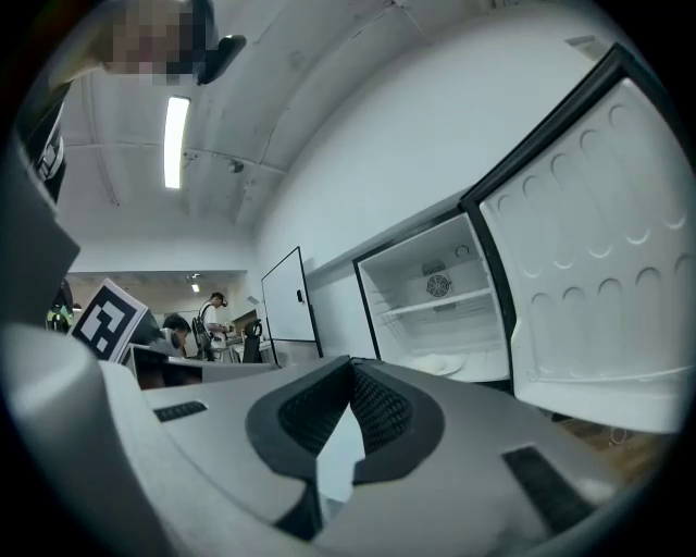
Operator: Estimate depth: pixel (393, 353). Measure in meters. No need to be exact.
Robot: 0.55 meters
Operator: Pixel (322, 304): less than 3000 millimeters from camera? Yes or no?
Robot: Yes
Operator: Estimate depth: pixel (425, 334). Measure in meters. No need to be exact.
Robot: 0.61 meters
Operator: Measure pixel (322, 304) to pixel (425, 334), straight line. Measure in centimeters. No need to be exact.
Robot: 133 centimeters
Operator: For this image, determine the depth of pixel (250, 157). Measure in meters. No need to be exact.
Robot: 1.70 meters
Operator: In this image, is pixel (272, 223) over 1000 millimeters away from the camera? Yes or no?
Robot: Yes
